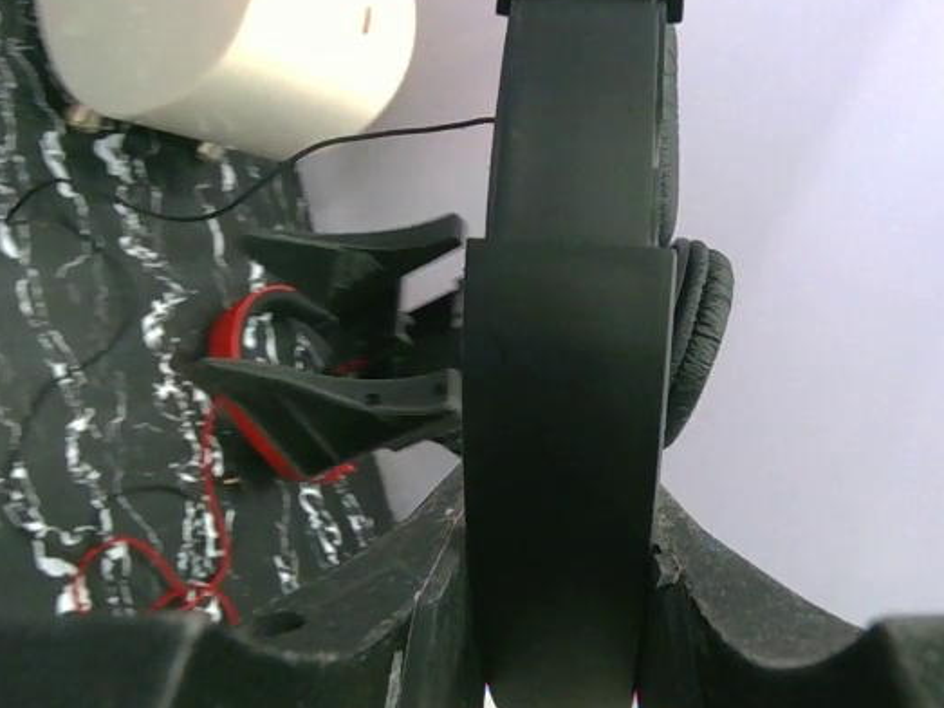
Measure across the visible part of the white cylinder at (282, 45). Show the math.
True span ≈ 27.8 cm
Opposite edges: (46, 45), (412, 45)
Span in pixels = 412 - 46 = 366 px
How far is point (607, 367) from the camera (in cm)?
9.2
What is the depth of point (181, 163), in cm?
71.6
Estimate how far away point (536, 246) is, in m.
0.089
